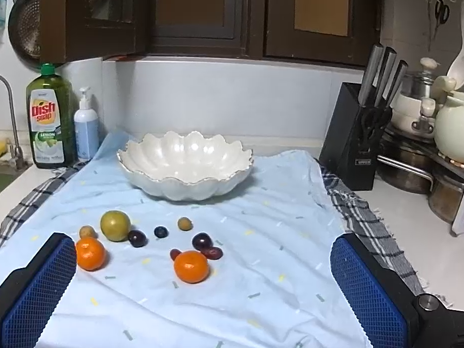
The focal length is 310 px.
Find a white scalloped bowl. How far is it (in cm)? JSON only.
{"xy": [172, 167], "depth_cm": 71.8}
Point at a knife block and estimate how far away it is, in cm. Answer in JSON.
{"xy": [352, 162], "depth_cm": 62.5}
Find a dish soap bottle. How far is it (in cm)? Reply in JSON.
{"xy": [51, 130], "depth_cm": 66.4}
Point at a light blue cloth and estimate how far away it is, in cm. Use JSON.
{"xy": [268, 333], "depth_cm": 28.4}
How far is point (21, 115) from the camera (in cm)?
77.0
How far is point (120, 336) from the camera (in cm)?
27.8
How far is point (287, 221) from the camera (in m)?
0.52
